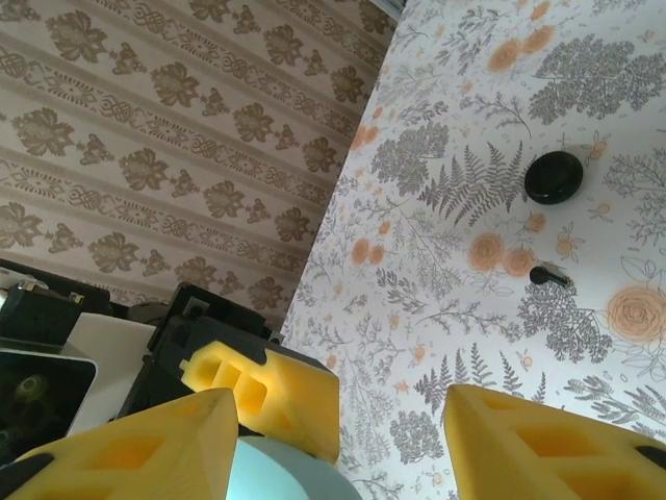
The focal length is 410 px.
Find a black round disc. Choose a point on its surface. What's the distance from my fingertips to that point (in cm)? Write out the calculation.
Where the fingertips would meet: pixel (341, 404), depth ≈ 9.3 cm
Black round disc: pixel (554, 177), depth ≈ 35.2 cm
Ahead = object depth - fingertip depth = 35.2 - 9.3 = 25.9 cm
Right of the fingertips ≈ 18.9 cm
Down from the fingertips ≈ -9.8 cm
Straight-line distance = sqrt(ahead^2 + right^2 + down^2) = sqrt(25.9^2 + 18.9^2 + (-9.8)^2) = 33.5 cm
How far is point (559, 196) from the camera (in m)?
0.350
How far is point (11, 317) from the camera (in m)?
0.135
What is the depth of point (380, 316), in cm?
51.9
